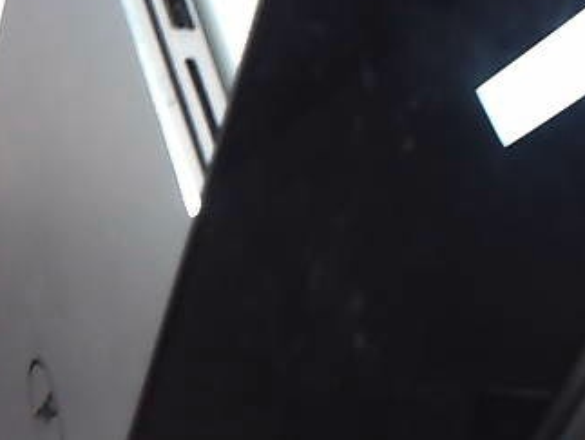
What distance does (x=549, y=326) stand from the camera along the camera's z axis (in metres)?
0.096

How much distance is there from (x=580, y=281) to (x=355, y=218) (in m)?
0.039

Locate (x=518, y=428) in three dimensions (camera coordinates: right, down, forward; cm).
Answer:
(2.8, 2.6, 9.9)

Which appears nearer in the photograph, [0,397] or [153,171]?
[153,171]

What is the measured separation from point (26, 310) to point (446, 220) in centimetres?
23.4

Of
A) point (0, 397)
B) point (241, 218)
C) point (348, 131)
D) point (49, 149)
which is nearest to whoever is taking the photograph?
point (348, 131)

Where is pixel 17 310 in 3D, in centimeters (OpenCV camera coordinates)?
(-10.1, 3.4, 32.1)

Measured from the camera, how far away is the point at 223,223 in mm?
150

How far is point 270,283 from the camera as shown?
0.457 feet

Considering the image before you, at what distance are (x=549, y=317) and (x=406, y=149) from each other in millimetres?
32

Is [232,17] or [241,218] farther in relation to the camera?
[232,17]

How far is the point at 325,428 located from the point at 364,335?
0.018 m

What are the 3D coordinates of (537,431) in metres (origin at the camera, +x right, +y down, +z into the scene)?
(0.030, 0.026, 0.097)

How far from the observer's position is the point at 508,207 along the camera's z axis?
10.1 centimetres

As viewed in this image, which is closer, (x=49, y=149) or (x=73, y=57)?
(x=73, y=57)

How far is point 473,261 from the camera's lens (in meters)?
0.105

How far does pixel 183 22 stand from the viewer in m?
0.196

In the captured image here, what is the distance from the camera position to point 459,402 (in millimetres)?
107

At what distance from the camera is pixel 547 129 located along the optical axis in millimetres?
96

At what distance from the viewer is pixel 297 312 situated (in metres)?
0.134

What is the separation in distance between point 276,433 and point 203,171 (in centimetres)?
6.3

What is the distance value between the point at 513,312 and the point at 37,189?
0.681 ft

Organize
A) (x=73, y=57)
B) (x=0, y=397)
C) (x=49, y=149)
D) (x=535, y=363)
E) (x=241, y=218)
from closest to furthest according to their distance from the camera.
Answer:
(x=535, y=363), (x=241, y=218), (x=73, y=57), (x=49, y=149), (x=0, y=397)
